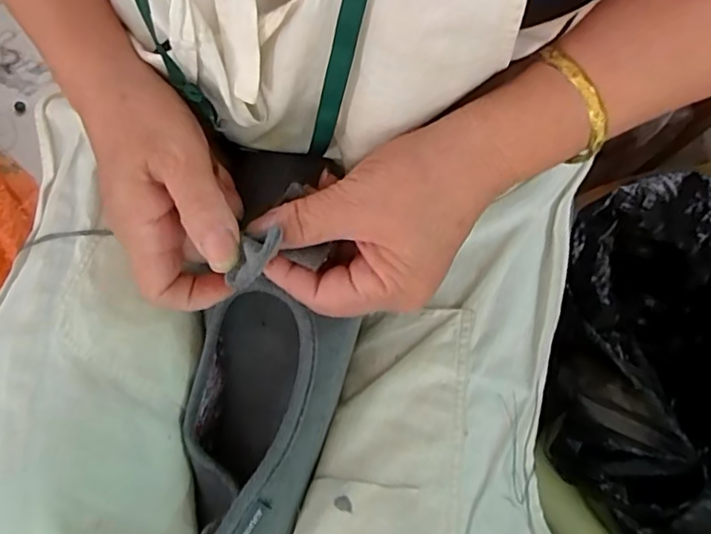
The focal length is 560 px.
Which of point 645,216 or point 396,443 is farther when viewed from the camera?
point 645,216

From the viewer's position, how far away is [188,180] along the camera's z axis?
9.91 inches

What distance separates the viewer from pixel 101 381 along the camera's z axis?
0.934ft

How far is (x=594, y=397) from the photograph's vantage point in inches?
19.20

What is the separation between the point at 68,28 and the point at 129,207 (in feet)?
0.311

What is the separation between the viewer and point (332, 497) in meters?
0.302

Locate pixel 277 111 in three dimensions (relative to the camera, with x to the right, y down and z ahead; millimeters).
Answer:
(-40, -77, 271)

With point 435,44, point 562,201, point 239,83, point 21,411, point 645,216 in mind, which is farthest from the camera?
point 645,216

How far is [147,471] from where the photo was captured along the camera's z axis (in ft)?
0.945

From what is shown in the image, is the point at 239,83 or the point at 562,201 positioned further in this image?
the point at 562,201

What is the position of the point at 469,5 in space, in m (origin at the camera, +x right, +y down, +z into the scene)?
(0.037, -0.088, 0.189)

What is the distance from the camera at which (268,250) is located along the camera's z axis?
0.831 ft

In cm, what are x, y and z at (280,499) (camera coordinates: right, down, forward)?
(-4.1, 12.1, 29.6)

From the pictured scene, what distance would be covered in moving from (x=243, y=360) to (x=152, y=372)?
6.0 cm

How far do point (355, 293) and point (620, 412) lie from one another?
326 millimetres

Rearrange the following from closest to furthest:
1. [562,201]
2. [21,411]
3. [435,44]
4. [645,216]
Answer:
1. [435,44]
2. [21,411]
3. [562,201]
4. [645,216]

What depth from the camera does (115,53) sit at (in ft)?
0.856

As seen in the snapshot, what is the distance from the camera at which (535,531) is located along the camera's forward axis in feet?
1.129

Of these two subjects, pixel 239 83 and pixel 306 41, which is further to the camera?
pixel 239 83

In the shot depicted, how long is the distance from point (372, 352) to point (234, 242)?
0.384 feet

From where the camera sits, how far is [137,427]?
0.288 m

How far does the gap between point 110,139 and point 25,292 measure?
0.119 m
